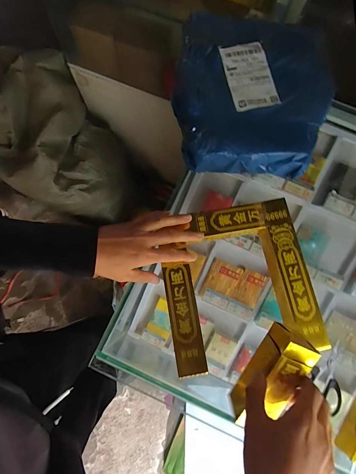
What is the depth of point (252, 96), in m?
0.416
